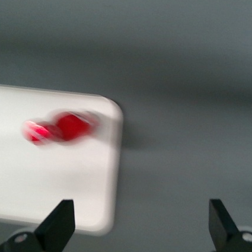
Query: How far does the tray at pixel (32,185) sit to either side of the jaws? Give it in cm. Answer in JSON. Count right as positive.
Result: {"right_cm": -23.4}
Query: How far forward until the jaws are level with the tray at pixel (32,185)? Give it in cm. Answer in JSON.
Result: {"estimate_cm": 28.9}
